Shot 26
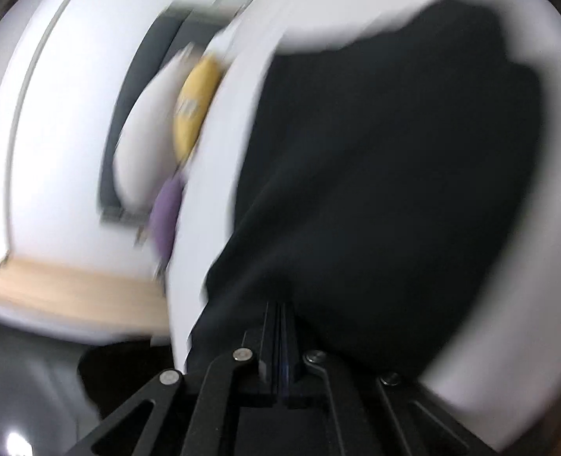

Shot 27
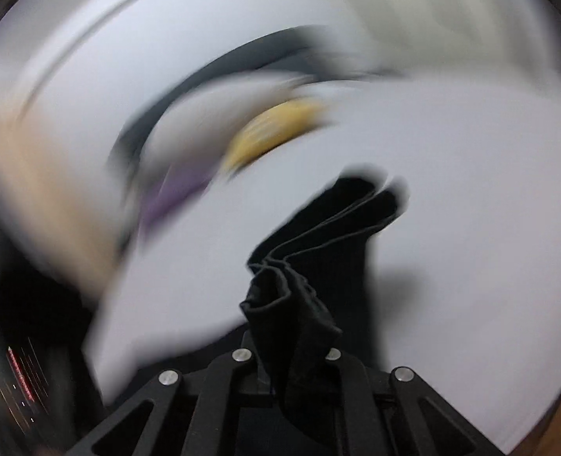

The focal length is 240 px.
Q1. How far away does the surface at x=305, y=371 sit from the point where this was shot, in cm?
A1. 7 cm.

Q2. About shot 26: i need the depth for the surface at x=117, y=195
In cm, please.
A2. 152 cm.

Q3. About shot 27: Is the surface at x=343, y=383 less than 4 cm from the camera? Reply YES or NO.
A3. NO.

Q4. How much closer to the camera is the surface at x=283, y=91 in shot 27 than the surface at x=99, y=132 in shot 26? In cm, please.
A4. 55 cm.

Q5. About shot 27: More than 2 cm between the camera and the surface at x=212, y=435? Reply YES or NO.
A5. YES.

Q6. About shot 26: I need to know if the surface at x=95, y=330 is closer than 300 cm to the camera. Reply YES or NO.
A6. YES.

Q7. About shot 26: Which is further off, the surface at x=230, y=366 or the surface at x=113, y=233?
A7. The surface at x=113, y=233.

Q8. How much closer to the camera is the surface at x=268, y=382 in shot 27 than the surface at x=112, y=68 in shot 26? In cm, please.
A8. 109 cm.

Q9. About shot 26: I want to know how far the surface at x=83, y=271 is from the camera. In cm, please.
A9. 159 cm.

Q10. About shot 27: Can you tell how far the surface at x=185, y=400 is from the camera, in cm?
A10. 6 cm.

